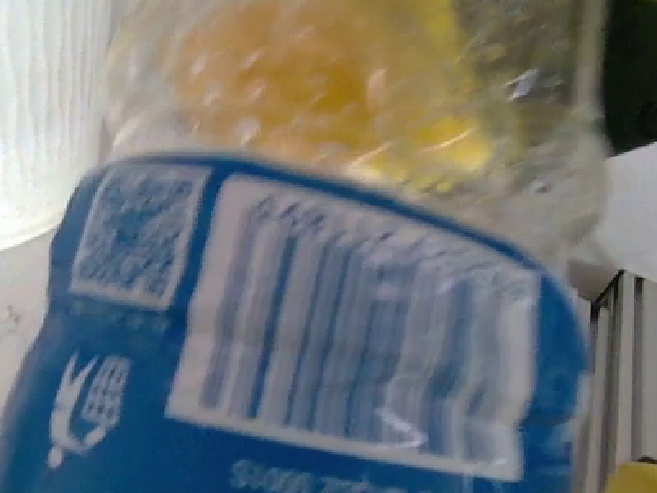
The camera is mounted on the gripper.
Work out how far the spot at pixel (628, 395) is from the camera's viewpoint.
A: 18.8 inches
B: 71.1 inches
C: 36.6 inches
A
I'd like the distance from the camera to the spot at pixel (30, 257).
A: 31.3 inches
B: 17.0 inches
B
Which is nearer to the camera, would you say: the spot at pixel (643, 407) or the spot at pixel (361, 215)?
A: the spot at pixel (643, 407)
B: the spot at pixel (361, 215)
B
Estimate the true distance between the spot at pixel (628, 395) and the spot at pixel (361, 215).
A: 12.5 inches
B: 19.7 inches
B
